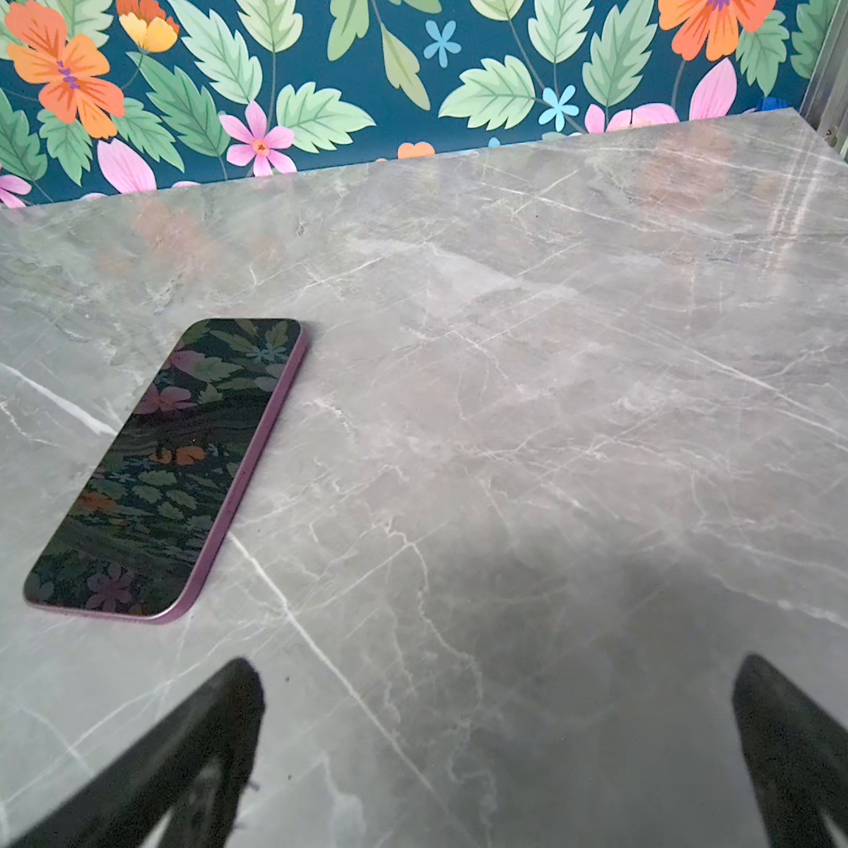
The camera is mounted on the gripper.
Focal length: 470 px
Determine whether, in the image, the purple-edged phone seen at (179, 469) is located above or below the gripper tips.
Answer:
Above.
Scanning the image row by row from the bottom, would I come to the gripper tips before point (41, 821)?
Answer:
No.
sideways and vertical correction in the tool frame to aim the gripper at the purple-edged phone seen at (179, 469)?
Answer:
Left: 13.7 cm / down: 3.0 cm.
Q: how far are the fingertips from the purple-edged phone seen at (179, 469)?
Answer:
18.3 cm.
